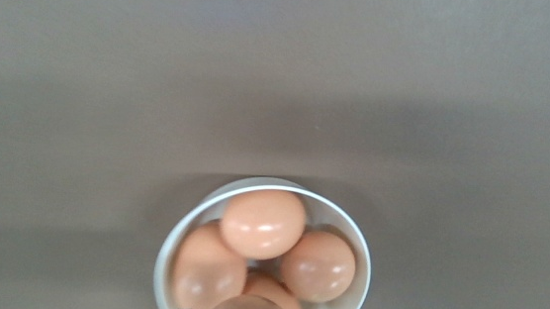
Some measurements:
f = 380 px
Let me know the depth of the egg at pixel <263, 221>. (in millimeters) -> 196 millimeters
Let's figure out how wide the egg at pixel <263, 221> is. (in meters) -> 0.045 meters
